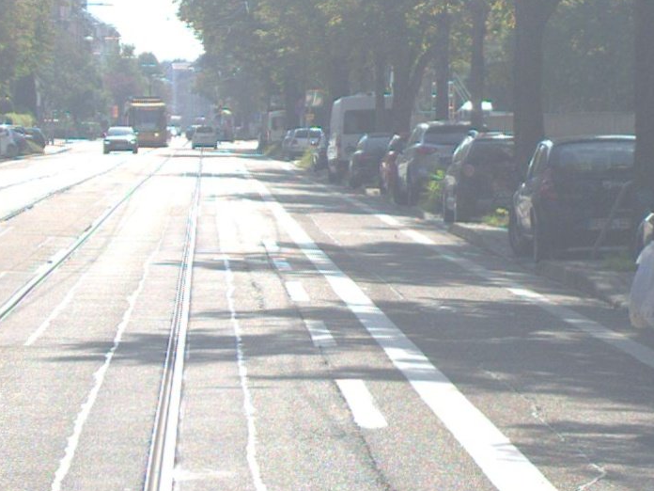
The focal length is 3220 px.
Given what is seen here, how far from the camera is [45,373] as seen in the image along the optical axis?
63.8 feet

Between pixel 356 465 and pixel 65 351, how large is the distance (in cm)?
716

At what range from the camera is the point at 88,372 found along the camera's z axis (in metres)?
19.5

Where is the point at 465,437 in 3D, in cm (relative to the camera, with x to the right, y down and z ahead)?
(67, 93, 1568)

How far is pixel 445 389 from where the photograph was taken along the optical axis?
60.9ft

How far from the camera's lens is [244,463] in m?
14.2

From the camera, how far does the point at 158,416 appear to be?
16695 mm

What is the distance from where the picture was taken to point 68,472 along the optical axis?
13899 millimetres

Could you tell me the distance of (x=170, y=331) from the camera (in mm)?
23356

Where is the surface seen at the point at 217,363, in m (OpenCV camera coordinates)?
(-0.70, 0.75, 20.49)

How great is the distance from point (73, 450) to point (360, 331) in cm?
862

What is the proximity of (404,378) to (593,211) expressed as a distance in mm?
19127

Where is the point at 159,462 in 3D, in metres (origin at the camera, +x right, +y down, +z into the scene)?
(-0.75, 0.96, 14.39)

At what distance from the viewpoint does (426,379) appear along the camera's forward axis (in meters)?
19.3

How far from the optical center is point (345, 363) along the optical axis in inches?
804
